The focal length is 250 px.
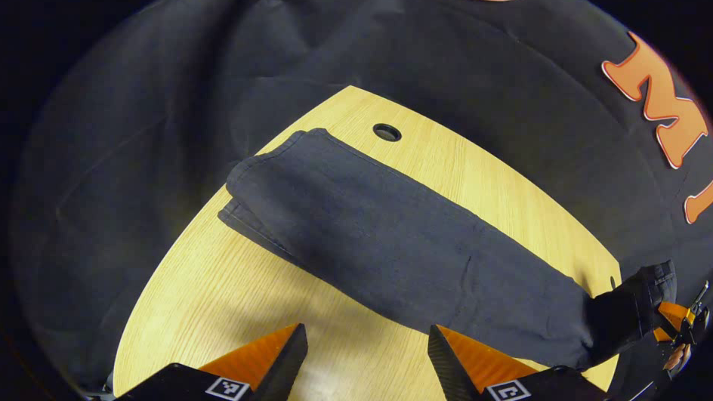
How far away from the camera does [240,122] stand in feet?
2.09

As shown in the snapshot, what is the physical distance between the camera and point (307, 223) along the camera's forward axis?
265 millimetres

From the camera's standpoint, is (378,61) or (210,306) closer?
(210,306)

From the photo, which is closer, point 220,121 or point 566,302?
point 566,302

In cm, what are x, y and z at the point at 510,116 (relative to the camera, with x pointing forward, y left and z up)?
(43.2, -33.4, 22.7)

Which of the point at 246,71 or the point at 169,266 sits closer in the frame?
the point at 169,266

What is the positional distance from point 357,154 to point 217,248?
0.24m

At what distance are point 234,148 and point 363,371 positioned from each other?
77.2cm

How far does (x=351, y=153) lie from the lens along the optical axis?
0.35m

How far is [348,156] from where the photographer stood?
34.9 cm

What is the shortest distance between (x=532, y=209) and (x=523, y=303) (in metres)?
0.25

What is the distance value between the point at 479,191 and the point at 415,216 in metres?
0.17

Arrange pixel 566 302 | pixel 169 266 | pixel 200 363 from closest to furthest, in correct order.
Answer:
1. pixel 200 363
2. pixel 169 266
3. pixel 566 302

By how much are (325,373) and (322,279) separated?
0.11 meters

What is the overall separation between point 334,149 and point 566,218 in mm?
608

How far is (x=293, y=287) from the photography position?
0.22 m

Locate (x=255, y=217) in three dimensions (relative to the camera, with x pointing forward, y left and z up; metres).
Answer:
(0.255, 0.114, -0.019)

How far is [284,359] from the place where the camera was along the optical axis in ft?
0.29

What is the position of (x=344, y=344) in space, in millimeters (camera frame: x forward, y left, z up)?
(195, 14, -158)

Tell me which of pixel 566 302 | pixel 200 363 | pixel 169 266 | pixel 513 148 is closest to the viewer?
pixel 200 363

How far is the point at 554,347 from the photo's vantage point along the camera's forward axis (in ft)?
0.74

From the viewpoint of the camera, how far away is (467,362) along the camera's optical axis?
80mm

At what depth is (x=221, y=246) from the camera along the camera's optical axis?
22.8cm
